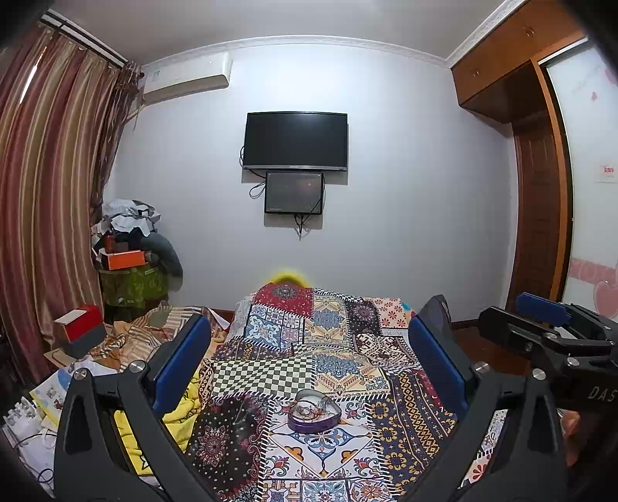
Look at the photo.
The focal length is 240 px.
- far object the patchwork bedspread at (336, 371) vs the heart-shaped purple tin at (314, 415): The patchwork bedspread
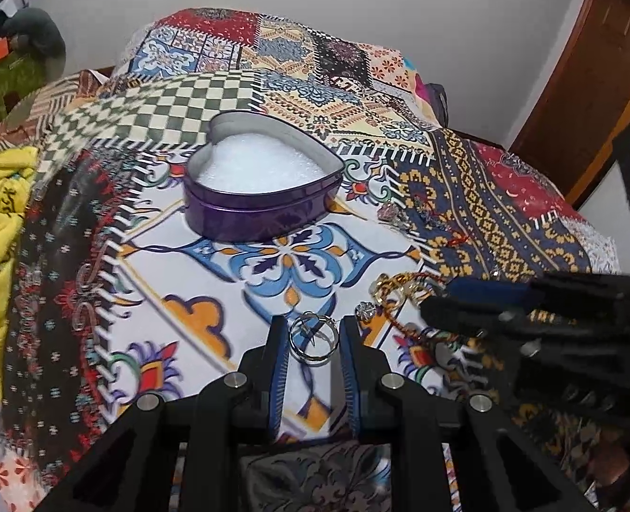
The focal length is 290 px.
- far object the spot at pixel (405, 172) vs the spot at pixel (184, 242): The spot at pixel (405, 172)
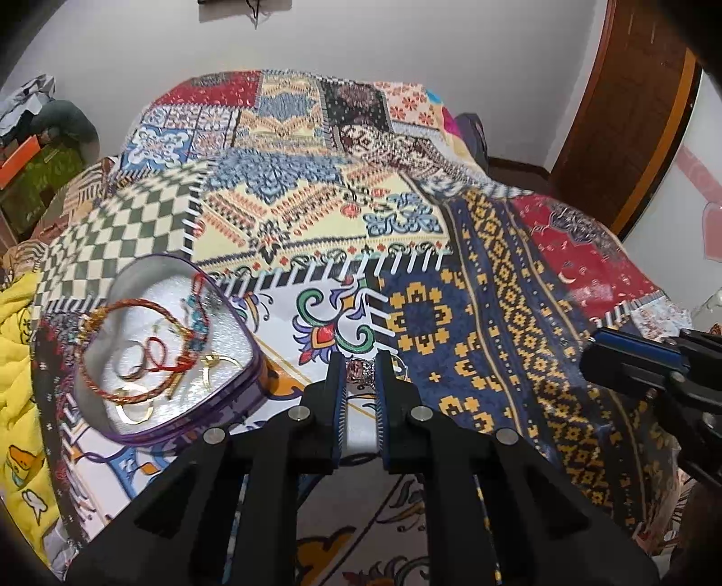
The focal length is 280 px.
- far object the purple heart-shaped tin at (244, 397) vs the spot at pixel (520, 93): The spot at pixel (520, 93)
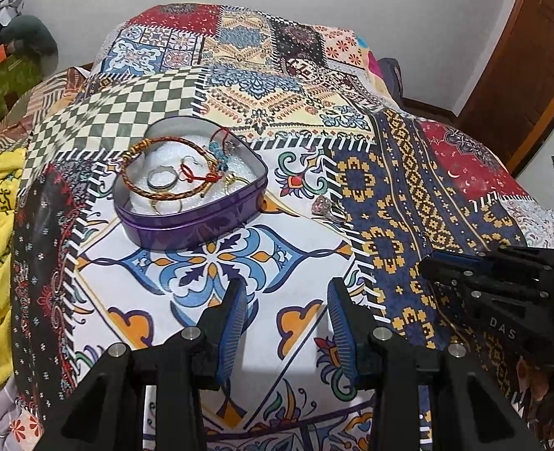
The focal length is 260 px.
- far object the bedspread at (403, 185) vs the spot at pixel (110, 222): The bedspread at (403, 185)
